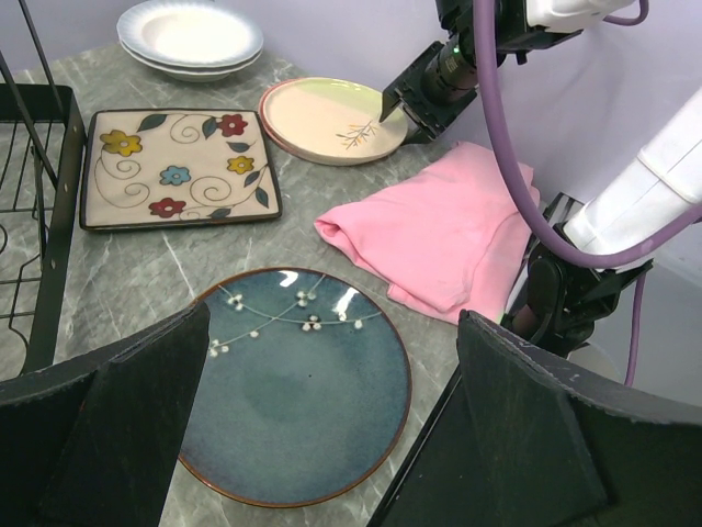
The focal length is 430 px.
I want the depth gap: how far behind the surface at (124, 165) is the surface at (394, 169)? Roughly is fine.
11cm

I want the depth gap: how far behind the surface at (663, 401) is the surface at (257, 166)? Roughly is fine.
47cm

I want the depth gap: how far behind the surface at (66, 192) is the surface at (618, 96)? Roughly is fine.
11cm

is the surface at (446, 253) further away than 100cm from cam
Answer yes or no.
No

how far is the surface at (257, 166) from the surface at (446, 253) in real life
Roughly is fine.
26cm

